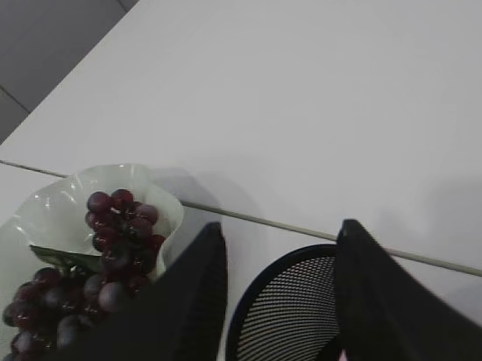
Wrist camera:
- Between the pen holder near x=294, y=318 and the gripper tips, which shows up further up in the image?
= the gripper tips
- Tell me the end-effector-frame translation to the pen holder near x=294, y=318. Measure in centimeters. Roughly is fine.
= right 1, down 10, forward 7
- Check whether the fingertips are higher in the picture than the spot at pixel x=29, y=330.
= yes
